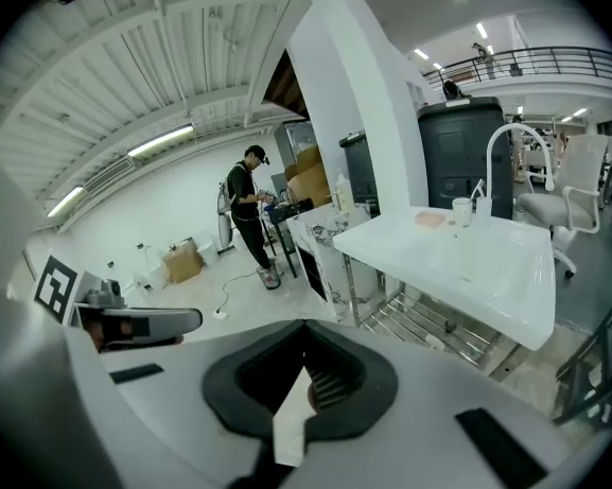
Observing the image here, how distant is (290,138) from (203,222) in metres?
2.673

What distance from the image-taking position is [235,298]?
1863 mm

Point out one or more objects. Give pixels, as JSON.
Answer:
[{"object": "curved white faucet", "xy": [489, 169]}, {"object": "basin", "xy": [478, 263]}]

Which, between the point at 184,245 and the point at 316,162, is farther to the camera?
the point at 184,245

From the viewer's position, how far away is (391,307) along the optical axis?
44.21 inches

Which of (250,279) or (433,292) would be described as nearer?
(433,292)

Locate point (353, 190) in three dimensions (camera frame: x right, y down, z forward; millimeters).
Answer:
(468, -531, 1492)

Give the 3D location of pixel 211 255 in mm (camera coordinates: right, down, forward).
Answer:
(-2079, 235, 3236)

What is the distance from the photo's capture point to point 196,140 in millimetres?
2674

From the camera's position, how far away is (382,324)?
103.9 centimetres

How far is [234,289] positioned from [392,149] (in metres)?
2.270

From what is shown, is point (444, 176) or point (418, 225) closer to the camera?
point (418, 225)

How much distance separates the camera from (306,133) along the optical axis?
86.30 inches

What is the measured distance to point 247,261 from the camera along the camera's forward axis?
112.20 inches

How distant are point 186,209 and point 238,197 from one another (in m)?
2.550

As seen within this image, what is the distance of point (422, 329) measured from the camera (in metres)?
0.878

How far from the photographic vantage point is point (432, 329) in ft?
2.803

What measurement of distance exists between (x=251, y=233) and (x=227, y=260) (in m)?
1.761
